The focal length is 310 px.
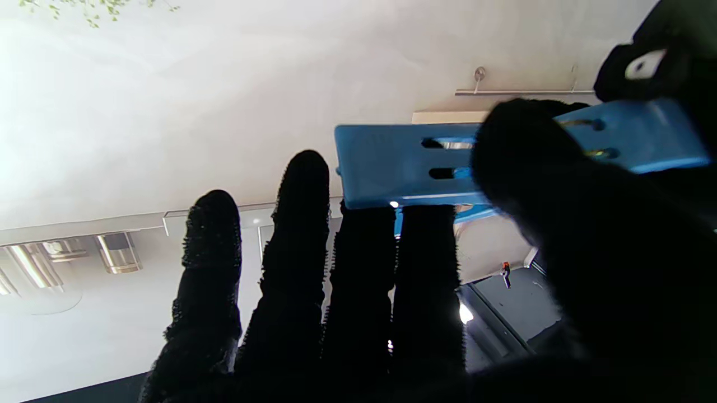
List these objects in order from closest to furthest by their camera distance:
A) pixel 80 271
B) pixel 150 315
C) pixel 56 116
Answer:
1. pixel 56 116
2. pixel 80 271
3. pixel 150 315

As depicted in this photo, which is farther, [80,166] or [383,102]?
[383,102]

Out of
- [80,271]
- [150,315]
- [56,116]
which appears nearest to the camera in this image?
[56,116]

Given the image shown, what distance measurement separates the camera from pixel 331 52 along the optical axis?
1.946 ft

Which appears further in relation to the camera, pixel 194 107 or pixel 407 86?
pixel 407 86

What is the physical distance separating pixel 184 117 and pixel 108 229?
0.273 meters

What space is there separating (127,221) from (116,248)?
0.215 feet

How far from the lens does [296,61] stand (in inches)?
22.81

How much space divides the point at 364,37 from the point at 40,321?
0.891 meters

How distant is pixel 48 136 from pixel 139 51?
207 mm

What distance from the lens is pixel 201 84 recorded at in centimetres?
54.3

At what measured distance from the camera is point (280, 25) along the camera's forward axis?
1.776ft

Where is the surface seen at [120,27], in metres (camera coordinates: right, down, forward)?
(-0.350, -0.265, 0.464)

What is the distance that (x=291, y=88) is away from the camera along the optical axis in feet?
1.968

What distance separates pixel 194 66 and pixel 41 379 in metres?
0.821

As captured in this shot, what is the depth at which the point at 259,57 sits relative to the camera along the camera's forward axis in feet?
1.820

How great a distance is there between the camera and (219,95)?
0.562m

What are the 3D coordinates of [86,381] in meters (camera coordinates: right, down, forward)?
(-0.656, 0.456, 0.754)

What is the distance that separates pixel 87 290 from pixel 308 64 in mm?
655

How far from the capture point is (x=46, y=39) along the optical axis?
0.439m

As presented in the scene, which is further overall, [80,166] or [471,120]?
[471,120]

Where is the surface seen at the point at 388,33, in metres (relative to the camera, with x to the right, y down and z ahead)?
(0.081, -0.335, 0.612)

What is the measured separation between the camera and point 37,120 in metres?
0.482
